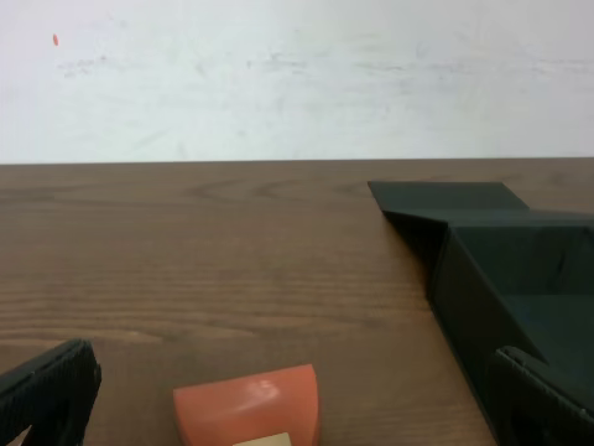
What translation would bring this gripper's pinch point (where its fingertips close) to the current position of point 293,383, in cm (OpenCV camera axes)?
(-0.1, 7.5, 17.8)

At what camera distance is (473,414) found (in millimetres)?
270

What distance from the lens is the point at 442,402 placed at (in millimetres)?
277

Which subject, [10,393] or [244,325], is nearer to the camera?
[10,393]

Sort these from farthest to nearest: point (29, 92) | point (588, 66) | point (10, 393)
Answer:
point (588, 66)
point (29, 92)
point (10, 393)

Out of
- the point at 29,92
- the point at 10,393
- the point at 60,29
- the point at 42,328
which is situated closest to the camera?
the point at 10,393

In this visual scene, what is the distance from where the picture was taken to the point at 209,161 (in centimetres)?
59.7

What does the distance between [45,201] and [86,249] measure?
13.3 cm

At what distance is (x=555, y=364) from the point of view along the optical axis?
30.4cm

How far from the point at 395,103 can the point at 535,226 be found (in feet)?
1.044

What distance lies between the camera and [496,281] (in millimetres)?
358

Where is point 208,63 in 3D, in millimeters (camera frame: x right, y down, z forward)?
(-117, -210, 530)

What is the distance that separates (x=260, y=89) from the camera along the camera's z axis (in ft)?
1.820

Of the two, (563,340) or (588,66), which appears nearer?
(563,340)

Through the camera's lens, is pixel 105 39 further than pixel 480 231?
Yes

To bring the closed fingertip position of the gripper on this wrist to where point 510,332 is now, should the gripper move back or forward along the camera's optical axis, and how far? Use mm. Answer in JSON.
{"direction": "forward", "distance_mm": 145}

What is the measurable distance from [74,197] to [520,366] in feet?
1.725

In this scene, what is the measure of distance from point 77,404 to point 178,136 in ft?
1.733

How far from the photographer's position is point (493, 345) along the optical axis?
259 mm

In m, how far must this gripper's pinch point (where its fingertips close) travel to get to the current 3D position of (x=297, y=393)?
0.189

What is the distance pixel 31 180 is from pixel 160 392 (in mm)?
402

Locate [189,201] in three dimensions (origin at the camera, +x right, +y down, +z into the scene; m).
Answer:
(-0.132, -0.027, 0.496)

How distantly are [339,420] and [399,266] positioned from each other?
0.182 meters

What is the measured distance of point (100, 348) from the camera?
0.301 m

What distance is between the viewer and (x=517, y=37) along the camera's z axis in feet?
1.847

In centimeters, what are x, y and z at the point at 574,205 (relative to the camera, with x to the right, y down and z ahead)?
(37.0, -2.4, 53.3)

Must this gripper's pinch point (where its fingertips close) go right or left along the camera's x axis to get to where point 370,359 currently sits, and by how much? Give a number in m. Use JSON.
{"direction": "right", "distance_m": 0.057}
